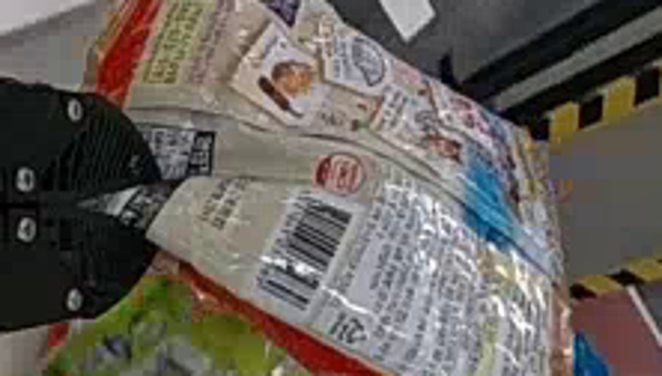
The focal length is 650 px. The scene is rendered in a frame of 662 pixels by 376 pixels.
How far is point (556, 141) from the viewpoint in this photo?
85.95 inches

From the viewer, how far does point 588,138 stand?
7.051 ft

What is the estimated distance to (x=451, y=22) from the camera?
2.84 metres

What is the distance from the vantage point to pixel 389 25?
2.37 meters

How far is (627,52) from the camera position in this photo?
1263mm

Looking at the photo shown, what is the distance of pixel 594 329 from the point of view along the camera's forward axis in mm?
2748

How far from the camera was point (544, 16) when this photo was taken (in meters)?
4.04

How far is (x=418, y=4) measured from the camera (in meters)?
2.65

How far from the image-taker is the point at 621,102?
2.04m
